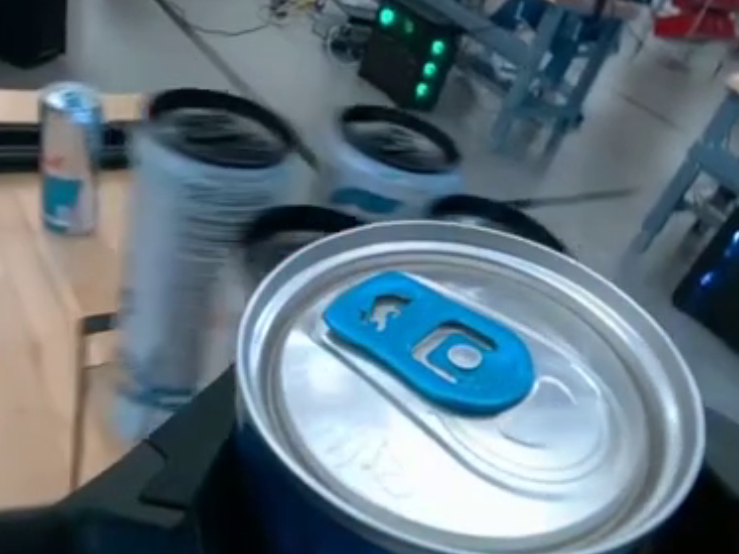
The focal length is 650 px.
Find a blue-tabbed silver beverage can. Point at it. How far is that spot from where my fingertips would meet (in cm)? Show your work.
Where the fingertips would meet: at (416, 396), depth ≈ 10.9 cm
Blue-tabbed silver beverage can: at (465, 408), depth ≈ 7.7 cm
Ahead = object depth - fingertip depth = 7.7 - 10.9 = -3.2 cm
Right of the fingertips ≈ 0.3 cm
Down from the fingertips ≈ -0.4 cm
Distance = sqrt(ahead^2 + right^2 + down^2) = sqrt((-3.2)^2 + 0.3^2 + (-0.4)^2) = 3.2 cm
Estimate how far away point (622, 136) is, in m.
4.157
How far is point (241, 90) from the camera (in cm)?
312.0
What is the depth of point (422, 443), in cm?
7.4
